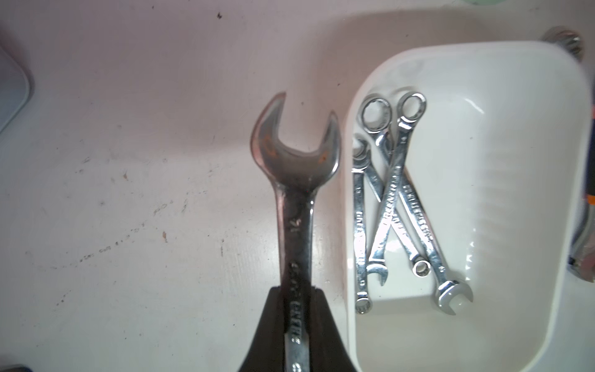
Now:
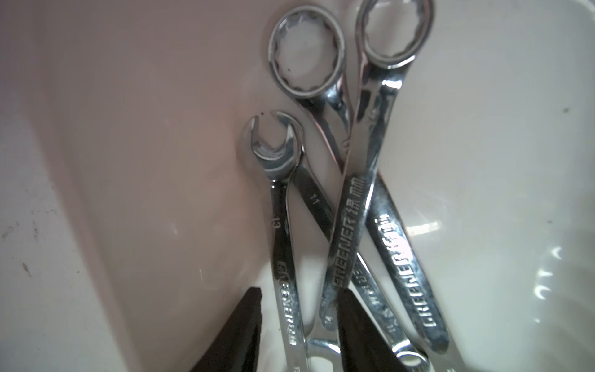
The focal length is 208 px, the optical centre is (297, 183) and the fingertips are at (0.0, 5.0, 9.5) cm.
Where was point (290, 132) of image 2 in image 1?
[368, 147]
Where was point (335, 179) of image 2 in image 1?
[385, 169]
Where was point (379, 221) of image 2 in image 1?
[404, 189]
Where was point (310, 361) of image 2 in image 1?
[368, 276]
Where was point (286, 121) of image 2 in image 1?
[365, 143]
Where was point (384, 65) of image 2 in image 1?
[406, 120]
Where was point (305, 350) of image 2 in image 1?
[366, 269]
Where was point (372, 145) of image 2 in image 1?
[403, 154]
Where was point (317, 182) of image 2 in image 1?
[376, 171]
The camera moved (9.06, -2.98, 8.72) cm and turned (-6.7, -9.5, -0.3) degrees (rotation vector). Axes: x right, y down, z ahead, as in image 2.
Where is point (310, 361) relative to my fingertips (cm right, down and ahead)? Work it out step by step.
In image 1: (368, 276)
Lens distortion: small
With the camera's turn undone = (368, 276) rotated by (6.7, 9.5, 0.3) degrees = (404, 254)
Shift in y = 254 - 361 = -107 px
Pixels from centre = 254 - 183 = 71 px
Depth = (focal length * move down - pixels from centre * move ahead) / shift = (208 * (-2.98) - 71 * 8.72) / (-107) = (-619.84 - 619.12) / (-107) = -1238.96 / (-107) = 11.6 cm
Right of the camera ≈ 0.8 cm
Down from the camera ≈ 9.3 cm
From the fingertips = (right, down, depth) - fingertips = (0.8, 9.3, 11.6) - (0.0, 5.0, 9.5) = (0.8, 4.3, 2.1) cm
Would closing now pinch that exact spot? no
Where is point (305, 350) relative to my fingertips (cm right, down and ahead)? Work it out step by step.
In image 1: (366, 269)
Lens distortion: small
With the camera's turn undone = (366, 269) rotated by (6.7, 9.5, 0.3) degrees = (403, 247)
Shift in y = 247 - 350 = -103 px
Pixels from centre = 247 - 183 = 64 px
Depth = (focal length * move down - pixels from centre * move ahead) / shift = (208 * (-2.98) - 64 * 8.72) / (-103) = (-619.84 - 558.08) / (-103) = -1177.92 / (-103) = 11.4 cm
Right of the camera ≈ 0.5 cm
Down from the camera ≈ 8.6 cm
From the fingertips = (right, down, depth) - fingertips = (0.5, 8.6, 11.4) - (0.0, 5.0, 9.5) = (0.5, 3.6, 1.9) cm
Would closing now pinch that exact spot? no
